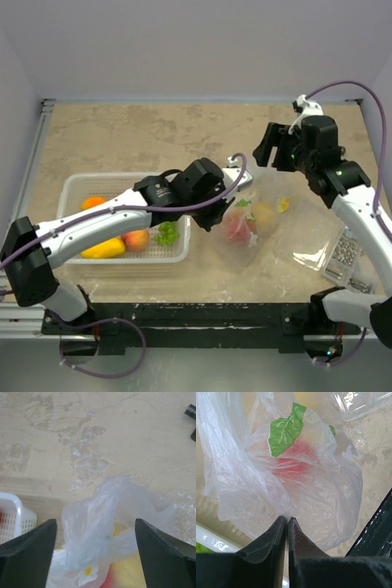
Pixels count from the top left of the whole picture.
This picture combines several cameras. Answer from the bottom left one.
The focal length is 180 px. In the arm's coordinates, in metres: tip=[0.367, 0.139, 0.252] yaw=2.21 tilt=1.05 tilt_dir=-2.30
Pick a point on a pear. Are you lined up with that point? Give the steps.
Pear: at (130, 571)
Going straight down, the gripper lands at: (134, 527)
Offset right in the picture ≈ -0.013 m
Offset up in the picture ≈ -0.088 m
Picture right, in the arm's axes = (cos(yaw), sin(yaw)) = (cos(2.21), sin(2.21)) = (-0.597, 0.803)
Picture up, in the arm's axes = (-sin(yaw), cos(yaw)) = (-0.803, -0.597)
Move = offset right * picture right + offset up * picture up = -0.013 * (-0.597, 0.803) + (-0.088) * (-0.803, -0.597) = (0.078, 0.042) m
Target = tip + move = (0.367, 0.139) + (0.078, 0.042) = (0.445, 0.181) m
Distance to move = sqrt(0.078^2 + 0.042^2) = 0.089 m
Lined up (within 0.02 m)? 0.089 >= 0.02, so no
